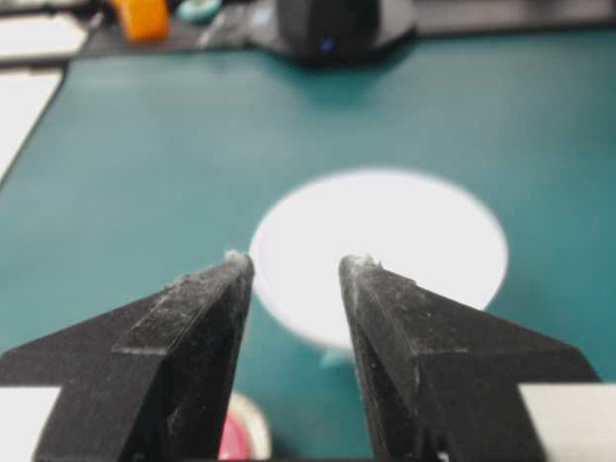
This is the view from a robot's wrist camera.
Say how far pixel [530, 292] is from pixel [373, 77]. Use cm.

34.4 cm

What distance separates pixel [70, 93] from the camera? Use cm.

72.4 cm

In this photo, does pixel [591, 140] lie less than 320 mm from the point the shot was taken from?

No

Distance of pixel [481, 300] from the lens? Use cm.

37.8 cm

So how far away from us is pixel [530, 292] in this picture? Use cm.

45.2 cm

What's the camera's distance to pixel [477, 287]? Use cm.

39.8 cm

